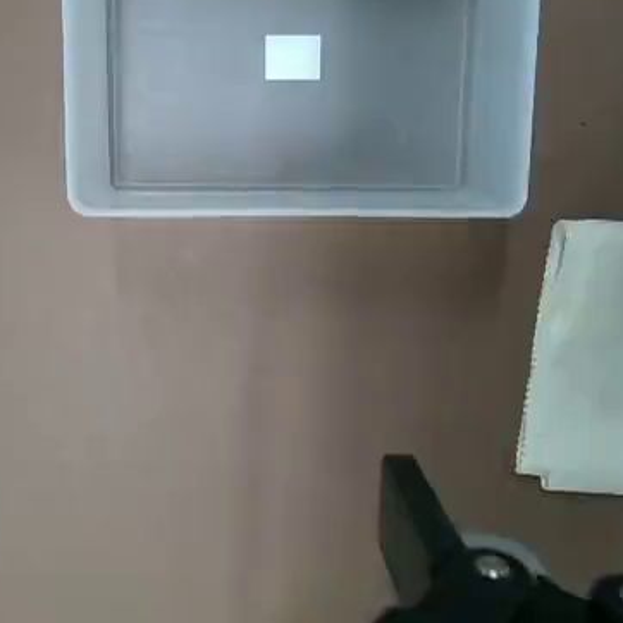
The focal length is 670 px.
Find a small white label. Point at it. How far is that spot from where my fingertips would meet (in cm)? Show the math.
Where the fingertips would meet: at (188, 465), depth ≈ 15.6 cm
Small white label: at (293, 57), depth ≈ 55.5 cm
Forward = object depth - fingertip depth = 55.5 - 15.6 = 39.9 cm
Right of the fingertips ≈ 6.7 cm
Down from the fingertips ≈ -21.0 cm
Straight-line distance = √(forward² + right² + down²) = √(39.9² + 6.7² + (-21.0)²) = 45.6 cm
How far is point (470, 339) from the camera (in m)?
0.58
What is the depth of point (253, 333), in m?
0.58
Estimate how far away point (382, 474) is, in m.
0.14
